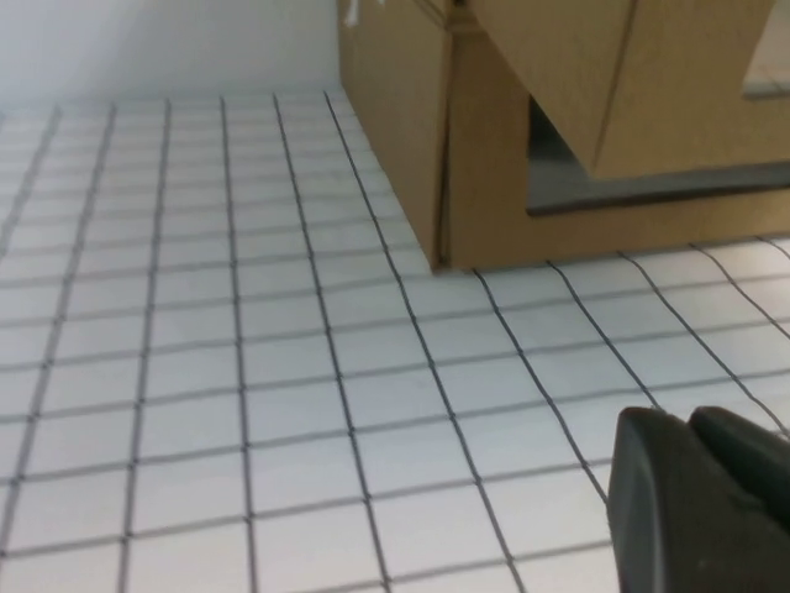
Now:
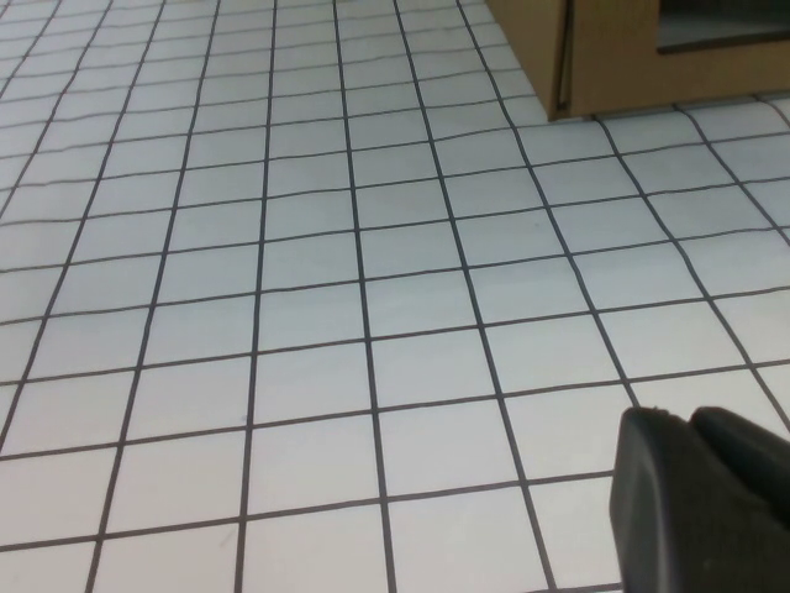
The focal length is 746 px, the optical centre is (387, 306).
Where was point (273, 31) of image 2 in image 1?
[161, 168]
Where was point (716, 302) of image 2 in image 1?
[591, 468]
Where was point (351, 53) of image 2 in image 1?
[241, 194]
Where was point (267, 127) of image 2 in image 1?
[151, 272]
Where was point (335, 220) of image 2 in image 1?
[218, 377]
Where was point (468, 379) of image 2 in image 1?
[353, 561]
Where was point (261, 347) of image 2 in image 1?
[132, 529]
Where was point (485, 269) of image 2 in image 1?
[372, 434]
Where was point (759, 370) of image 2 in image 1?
hidden
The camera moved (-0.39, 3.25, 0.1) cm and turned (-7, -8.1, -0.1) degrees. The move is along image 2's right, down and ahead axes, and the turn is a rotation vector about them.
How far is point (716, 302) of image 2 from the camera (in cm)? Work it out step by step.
Same point in image 1: (591, 468)
Lens distortion: small
Corrected for the turn = (591, 468) rotated by (7, 8.1, 0.1) degrees = (704, 381)
Parallax in y = 381 - 302 = 79 px
Pixels from centre = 381 - 306 = 75 px
Depth = (focal length * move down - pixels from centre * move ahead) / parallax = (746 * 3.25 - 75 * 0.1) / 79 = (2424.5 - 7.5) / 79 = 2417 / 79 = 30.6 cm
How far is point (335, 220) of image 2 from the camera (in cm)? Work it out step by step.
Same point in image 1: (218, 377)
Lens distortion: small
Corrected for the turn = (218, 377) rotated by (7, 8.1, 0.1) degrees = (327, 285)
Parallax in y = 285 - 220 = 65 px
Pixels from centre = 285 - 306 = -21 px
Depth = (focal length * move down - pixels from centre * move ahead) / parallax = (746 * 3.25 - (-21) * 0.1) / 65 = (2424.5 - (-2.1)) / 65 = 2426.6 / 65 = 37.3 cm
